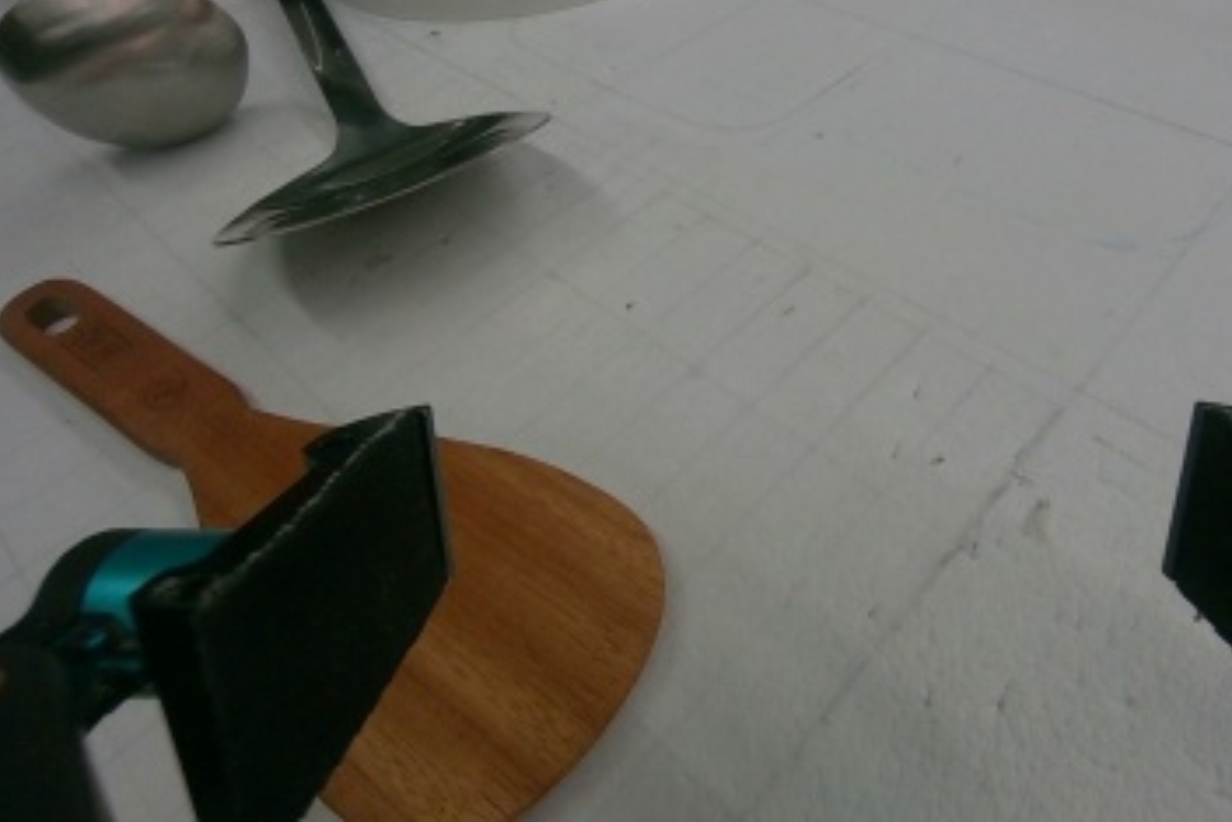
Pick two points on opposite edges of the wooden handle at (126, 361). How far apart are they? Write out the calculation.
True size ~ 2.4 cm
Endpoints: (93, 407), (150, 331)
Apparent size = sqrt((150 - 93)**2 + (407 - 331)**2) = 95 px
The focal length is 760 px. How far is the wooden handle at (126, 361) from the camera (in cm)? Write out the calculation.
Depth = focal length * true size / apparent size = 760 * 2.4 / 95 = 19.2 cm
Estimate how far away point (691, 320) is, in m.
0.208
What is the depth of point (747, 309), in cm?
20.9
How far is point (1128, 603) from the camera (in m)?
0.152
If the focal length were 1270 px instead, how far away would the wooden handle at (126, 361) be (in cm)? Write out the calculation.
Depth = focal length * true size / apparent size = 1270 * 2.4 / 95 = 32.1 cm
